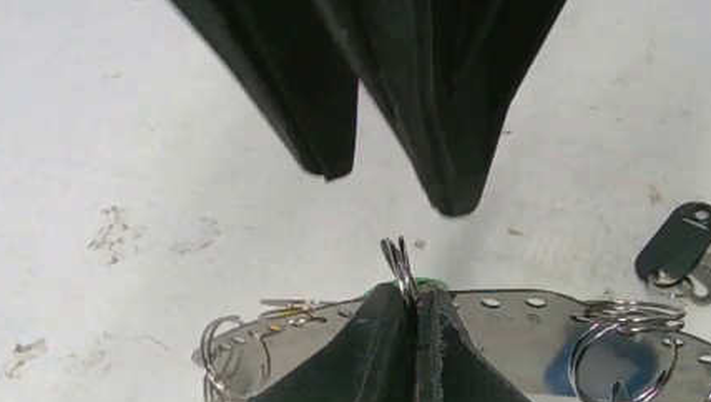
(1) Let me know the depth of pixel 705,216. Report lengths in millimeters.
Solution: About 299 mm
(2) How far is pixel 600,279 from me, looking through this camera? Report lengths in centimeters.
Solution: About 29.4 cm
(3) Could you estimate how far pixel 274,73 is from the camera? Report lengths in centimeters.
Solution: About 16.8 cm
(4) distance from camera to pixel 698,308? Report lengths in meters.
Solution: About 0.275 m
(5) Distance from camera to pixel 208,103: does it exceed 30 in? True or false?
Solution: False
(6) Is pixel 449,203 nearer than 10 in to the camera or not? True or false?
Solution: True
